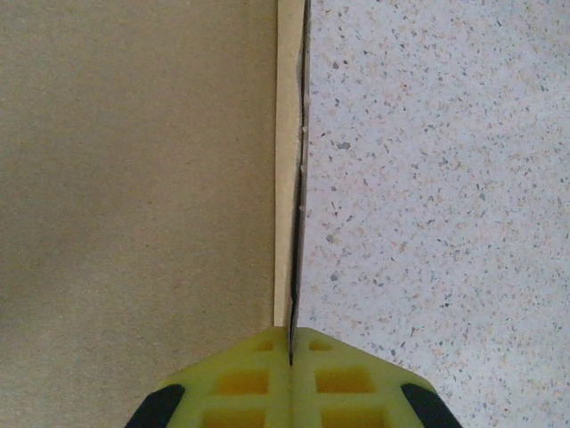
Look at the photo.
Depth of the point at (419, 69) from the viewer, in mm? It's 190 millimetres away.
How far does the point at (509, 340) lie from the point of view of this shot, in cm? Looks like 20.9 centimetres.
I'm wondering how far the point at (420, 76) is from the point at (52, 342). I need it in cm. Just about 20.5 centimetres.
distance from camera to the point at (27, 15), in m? The point at (27, 15) sits about 0.112 metres away.
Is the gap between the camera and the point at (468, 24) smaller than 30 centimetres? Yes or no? yes
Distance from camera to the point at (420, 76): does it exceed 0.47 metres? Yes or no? no
